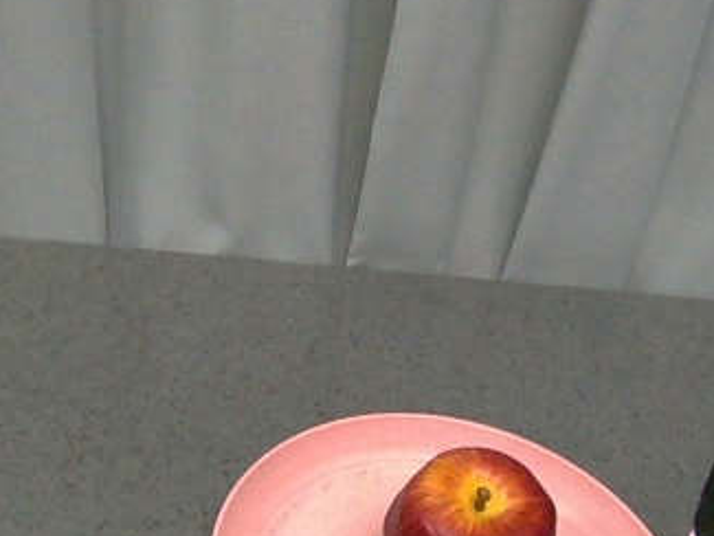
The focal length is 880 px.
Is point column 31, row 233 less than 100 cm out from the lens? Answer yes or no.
Yes
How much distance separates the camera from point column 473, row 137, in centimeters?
Roughly 69.3 cm
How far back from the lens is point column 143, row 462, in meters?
Roughly 0.500 m
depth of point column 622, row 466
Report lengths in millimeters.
Roughly 556 mm
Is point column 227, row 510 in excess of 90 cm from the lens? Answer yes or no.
No
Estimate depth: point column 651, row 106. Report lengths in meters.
Roughly 0.669 m
